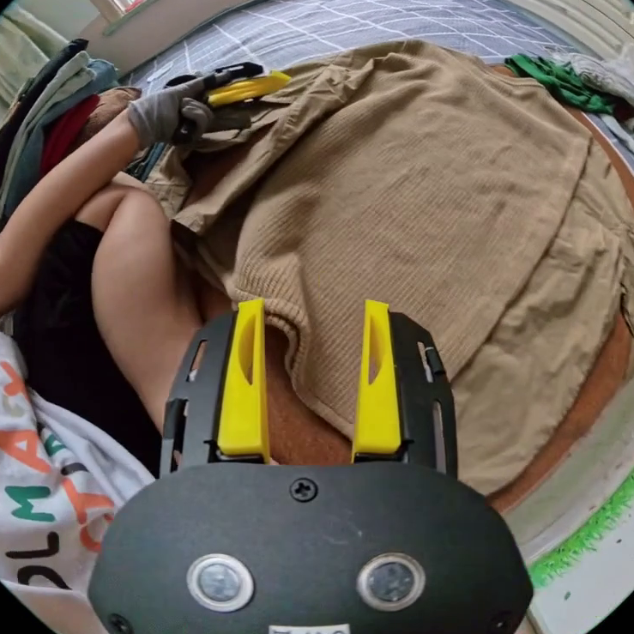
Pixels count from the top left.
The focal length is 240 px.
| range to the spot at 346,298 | 22.9cm. |
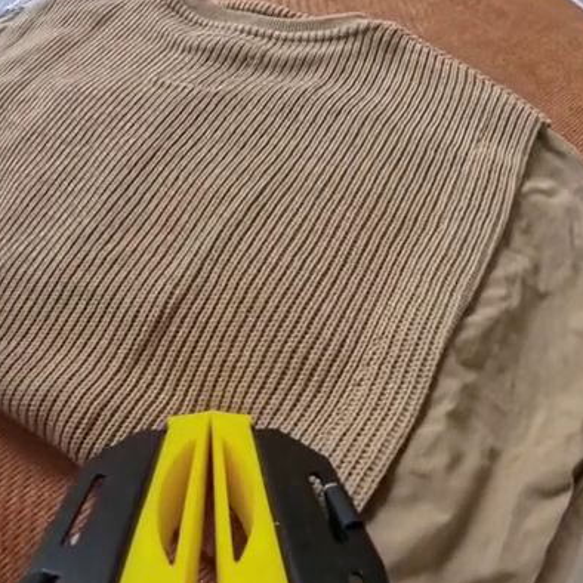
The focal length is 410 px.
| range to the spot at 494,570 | 13.0cm. |
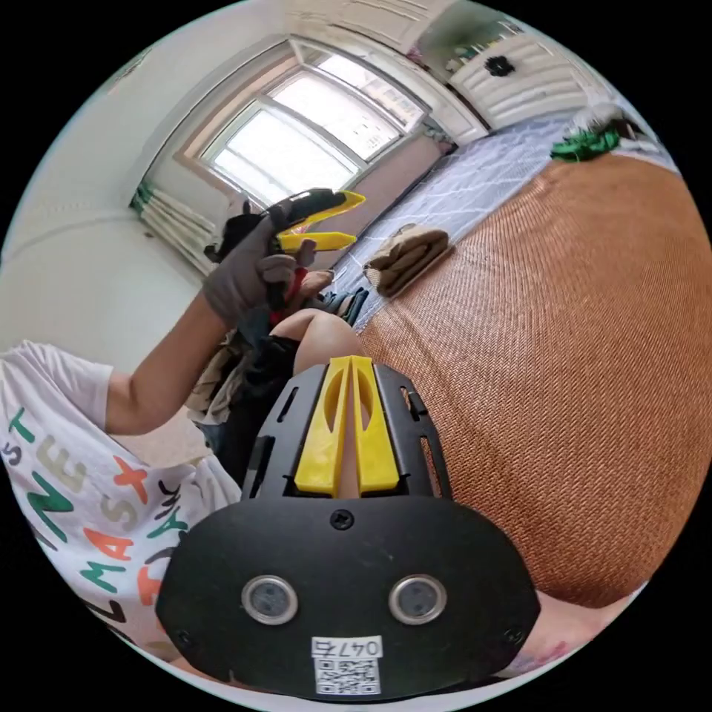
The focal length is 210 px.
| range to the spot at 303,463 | 6.4cm. |
